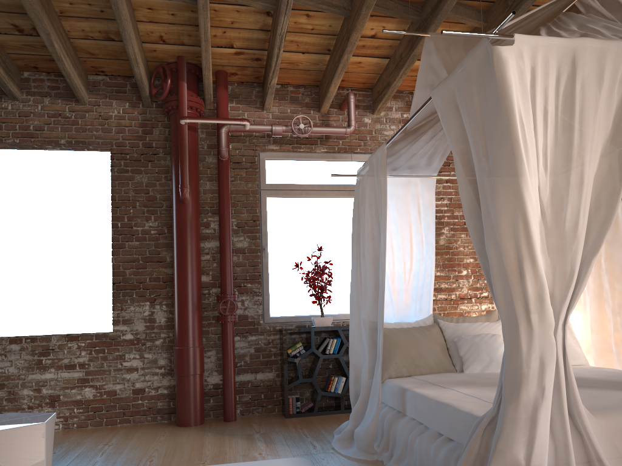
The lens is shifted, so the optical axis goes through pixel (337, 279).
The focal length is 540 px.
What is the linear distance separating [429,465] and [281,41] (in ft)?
11.0

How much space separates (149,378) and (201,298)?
0.92 metres

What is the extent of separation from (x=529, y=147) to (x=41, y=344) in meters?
4.61

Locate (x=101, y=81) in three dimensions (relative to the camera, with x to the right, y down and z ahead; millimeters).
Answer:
(-2303, -1924, 5210)

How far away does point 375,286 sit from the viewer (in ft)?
12.8

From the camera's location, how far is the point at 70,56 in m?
4.56

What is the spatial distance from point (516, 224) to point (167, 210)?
3949 mm

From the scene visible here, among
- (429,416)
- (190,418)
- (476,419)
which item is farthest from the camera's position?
(190,418)

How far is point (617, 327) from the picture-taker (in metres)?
4.07

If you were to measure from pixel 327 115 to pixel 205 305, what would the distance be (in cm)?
235

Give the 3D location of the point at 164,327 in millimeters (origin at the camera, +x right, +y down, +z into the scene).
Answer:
(-1667, 471, 5175)

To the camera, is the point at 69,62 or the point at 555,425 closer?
the point at 555,425

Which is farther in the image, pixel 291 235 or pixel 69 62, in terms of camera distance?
pixel 291 235

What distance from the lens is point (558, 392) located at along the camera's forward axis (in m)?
2.12

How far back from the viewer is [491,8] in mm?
4420

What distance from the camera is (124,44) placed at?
420cm

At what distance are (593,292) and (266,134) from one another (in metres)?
3.44

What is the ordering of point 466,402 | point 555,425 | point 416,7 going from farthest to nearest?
point 416,7 → point 466,402 → point 555,425

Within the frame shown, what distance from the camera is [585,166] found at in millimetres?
2191

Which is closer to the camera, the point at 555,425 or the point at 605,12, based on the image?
the point at 555,425

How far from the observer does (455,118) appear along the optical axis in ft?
8.43

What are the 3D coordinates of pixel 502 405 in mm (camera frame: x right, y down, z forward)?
(670, 512, 2168)

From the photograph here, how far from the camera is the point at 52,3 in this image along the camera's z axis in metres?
4.09
